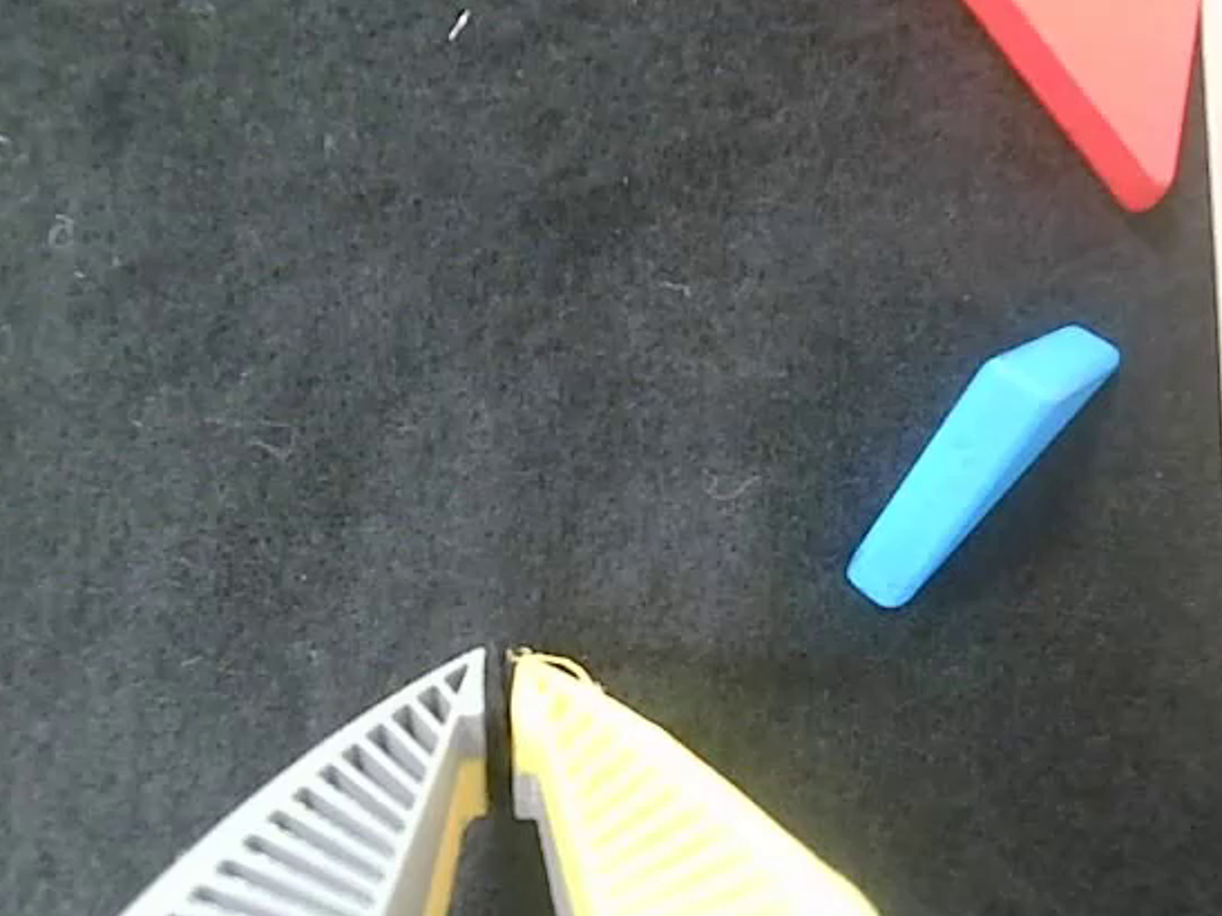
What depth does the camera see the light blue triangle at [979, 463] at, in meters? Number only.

0.123

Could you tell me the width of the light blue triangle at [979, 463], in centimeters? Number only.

1.2

